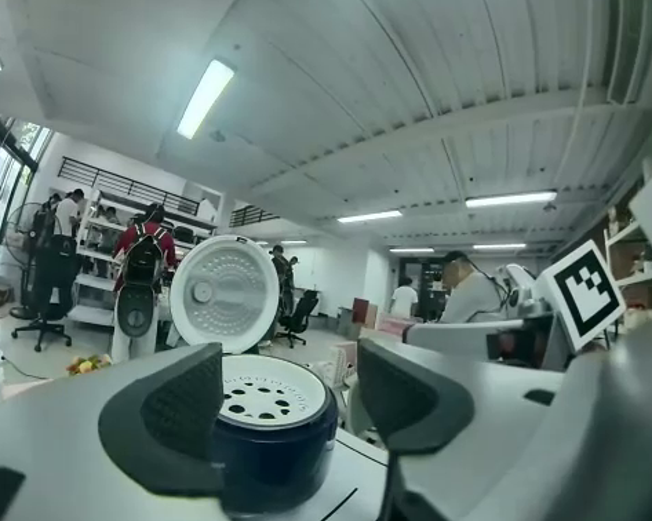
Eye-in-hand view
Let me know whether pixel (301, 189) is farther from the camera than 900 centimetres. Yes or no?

No

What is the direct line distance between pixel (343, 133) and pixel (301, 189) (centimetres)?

174.5 centimetres

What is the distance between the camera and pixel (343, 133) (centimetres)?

217.7 centimetres

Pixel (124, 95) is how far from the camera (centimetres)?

123.7 centimetres

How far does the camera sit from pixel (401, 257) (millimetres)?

6356 millimetres

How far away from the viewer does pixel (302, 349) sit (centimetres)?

364.1 centimetres

